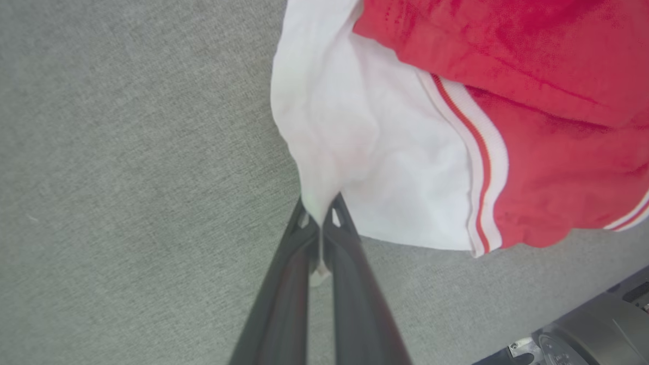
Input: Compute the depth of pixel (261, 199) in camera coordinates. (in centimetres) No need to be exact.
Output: 14 centimetres.
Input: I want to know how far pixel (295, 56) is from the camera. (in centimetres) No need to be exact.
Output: 12 centimetres.
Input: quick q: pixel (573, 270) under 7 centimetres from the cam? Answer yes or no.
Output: No.
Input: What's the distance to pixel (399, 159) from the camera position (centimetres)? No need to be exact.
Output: 13 centimetres.
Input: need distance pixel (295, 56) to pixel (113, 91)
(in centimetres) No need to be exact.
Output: 9 centimetres.
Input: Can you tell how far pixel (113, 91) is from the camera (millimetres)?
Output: 131 millimetres.
